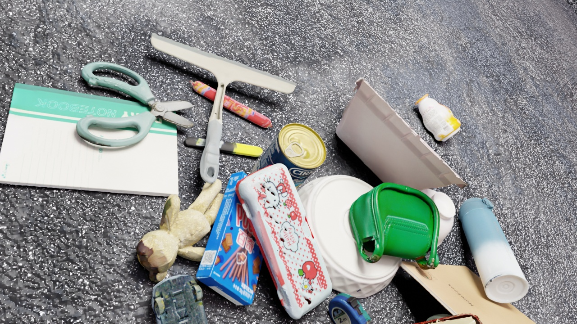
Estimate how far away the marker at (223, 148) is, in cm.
64.1
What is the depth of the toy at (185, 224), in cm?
53.0
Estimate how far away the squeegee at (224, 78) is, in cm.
62.1
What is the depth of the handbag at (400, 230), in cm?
62.6
